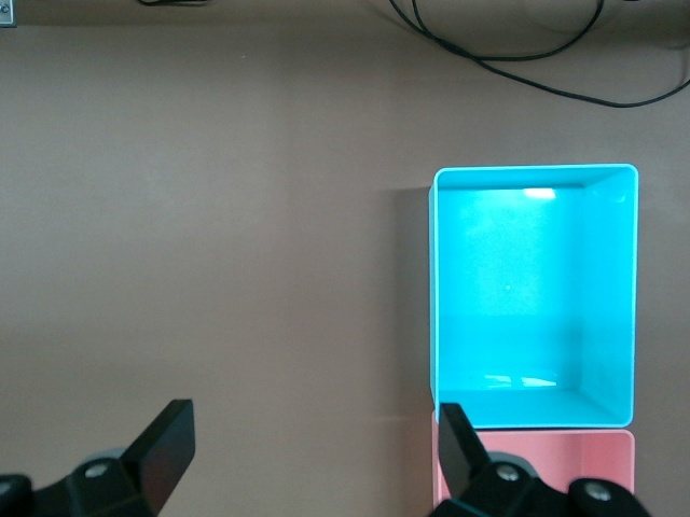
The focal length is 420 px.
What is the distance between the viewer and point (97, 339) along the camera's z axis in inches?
24.76

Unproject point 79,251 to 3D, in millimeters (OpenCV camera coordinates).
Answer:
(-404, -13, 622)

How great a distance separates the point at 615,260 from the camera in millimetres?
531

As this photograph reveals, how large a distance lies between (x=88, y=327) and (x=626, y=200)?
76.5cm

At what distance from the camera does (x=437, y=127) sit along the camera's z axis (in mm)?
595

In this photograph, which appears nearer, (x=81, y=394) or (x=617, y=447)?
(x=617, y=447)

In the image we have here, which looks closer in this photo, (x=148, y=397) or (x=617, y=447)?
(x=617, y=447)

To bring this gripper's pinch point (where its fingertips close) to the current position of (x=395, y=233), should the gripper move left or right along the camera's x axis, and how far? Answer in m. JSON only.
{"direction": "right", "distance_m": 0.079}

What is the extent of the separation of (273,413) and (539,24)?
0.68 m

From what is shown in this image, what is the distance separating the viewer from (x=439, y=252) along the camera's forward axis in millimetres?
605

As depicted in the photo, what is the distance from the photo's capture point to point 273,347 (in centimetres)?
62.0

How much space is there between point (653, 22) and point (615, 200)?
274mm

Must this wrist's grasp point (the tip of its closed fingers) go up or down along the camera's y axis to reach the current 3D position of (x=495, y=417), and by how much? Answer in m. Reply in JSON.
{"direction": "down", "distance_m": 0.143}

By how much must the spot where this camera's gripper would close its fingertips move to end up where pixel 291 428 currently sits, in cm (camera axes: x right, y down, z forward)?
(-7.4, 19.4, 46.3)

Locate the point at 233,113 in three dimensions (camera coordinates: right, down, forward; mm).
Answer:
(-166, -213, 603)

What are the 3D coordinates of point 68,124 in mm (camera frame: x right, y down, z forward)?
(-414, -201, 612)

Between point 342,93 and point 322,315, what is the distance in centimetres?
32.2

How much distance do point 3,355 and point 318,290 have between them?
49.7 centimetres

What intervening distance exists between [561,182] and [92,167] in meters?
0.68

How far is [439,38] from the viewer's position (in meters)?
0.59

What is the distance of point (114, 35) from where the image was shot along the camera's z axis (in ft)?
1.98

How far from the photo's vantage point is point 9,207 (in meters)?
0.62

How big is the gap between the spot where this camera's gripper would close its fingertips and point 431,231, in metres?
0.42

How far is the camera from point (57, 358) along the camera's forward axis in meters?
0.63

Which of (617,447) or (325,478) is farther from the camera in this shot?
(325,478)
